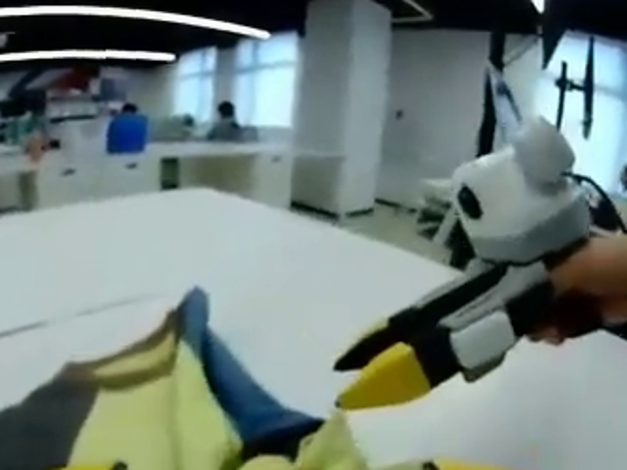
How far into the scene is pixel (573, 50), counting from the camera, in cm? 319.4
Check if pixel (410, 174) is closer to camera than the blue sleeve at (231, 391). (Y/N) N
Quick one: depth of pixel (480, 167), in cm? 22.2
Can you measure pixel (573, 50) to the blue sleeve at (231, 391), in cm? 455.9
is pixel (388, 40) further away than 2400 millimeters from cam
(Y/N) Y
